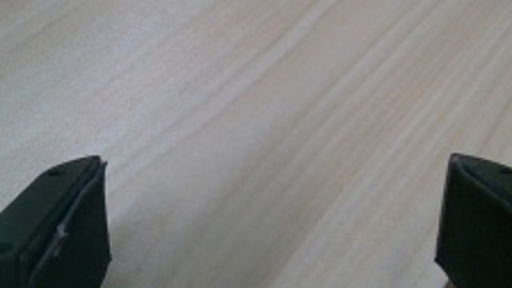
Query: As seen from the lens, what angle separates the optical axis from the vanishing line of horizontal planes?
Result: about 62°
